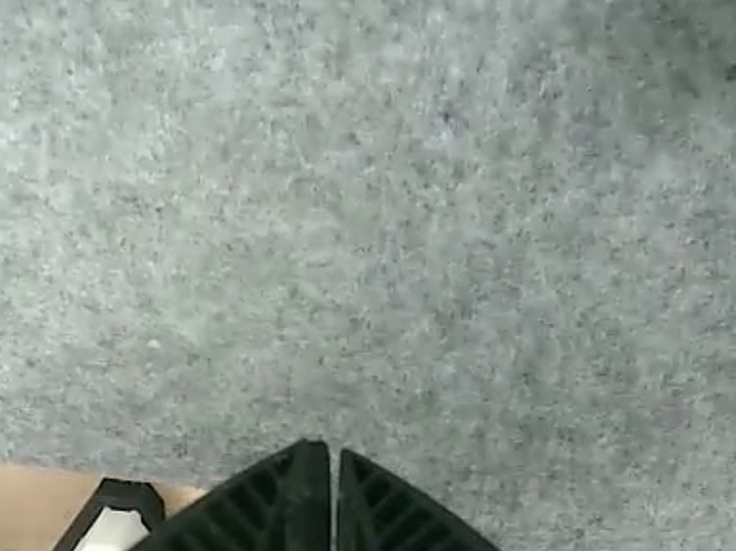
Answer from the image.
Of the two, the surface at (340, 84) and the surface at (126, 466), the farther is the surface at (126, 466).
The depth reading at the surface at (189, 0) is 17.3 cm.
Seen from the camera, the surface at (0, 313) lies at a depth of 20.9 cm.
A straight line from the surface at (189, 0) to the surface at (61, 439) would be 11.7 cm long.
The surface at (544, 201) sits 18.5 cm from the camera.
